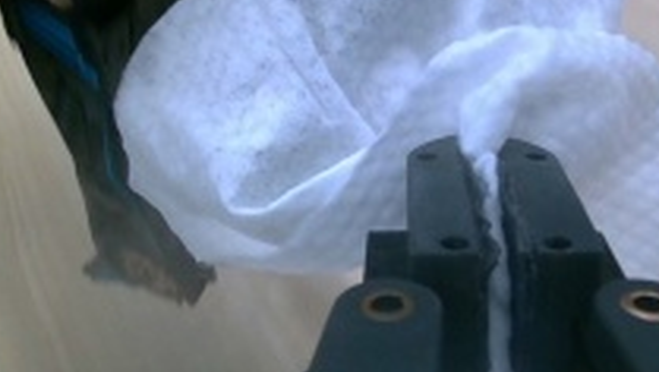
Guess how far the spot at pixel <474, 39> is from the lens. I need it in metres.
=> 0.111
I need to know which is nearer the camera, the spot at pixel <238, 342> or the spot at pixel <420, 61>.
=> spot at pixel <420, 61>
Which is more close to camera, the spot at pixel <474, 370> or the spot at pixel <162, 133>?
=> spot at pixel <474, 370>
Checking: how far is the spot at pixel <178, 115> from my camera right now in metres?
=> 0.111
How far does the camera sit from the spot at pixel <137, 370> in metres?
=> 0.245
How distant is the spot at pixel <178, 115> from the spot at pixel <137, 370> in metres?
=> 0.158
